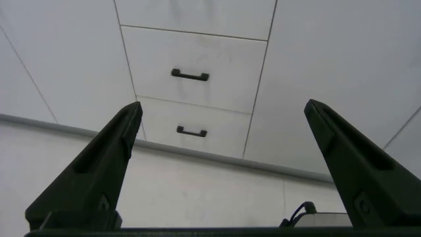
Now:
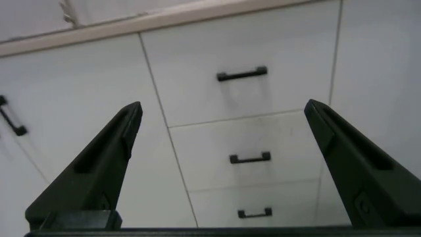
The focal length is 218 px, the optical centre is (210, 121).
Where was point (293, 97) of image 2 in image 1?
[235, 21]
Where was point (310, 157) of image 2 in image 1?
[245, 91]
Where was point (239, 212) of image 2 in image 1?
[179, 127]
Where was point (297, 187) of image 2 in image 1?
[231, 118]
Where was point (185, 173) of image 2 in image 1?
[134, 76]
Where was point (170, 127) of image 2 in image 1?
[122, 26]
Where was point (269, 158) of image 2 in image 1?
[205, 80]
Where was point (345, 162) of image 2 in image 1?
on the gripper
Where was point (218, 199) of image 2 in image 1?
[162, 110]
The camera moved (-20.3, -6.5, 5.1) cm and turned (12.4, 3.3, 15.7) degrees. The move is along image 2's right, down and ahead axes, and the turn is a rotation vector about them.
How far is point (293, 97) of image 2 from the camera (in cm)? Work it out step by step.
In image 1: (235, 21)
Lens distortion: small
Corrected for the turn = (235, 21) rotated by (-12.4, -3.3, -15.7) degrees = (201, 72)
Shift in x = 201 − 293 = -92 px
Pixels from centre = 201 − 210 = -9 px
Depth = (focal length × move right − pixels from centre × move ahead) ÷ shift = (218 × (-20.3) − (-9) × 5.1) ÷ (-92) = (-4425.4 − (-45.9)) ÷ (-92) = -4379.5 ÷ (-92) = 47.6 cm
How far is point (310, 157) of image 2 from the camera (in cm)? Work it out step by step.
In image 1: (245, 91)
Lens distortion: small
Corrected for the turn = (245, 91) rotated by (-12.4, -3.3, -15.7) degrees = (229, 131)
Shift in x = 229 − 310 = -81 px
Pixels from centre = 229 − 210 = 19 px
Depth = (focal length × move right − pixels from centre × move ahead) ÷ shift = (218 × (-20.3) − 19 × 5.1) ÷ (-81) = (-4425.4 − 96.9) ÷ (-81) = -4522.3 ÷ (-81) = 55.8 cm
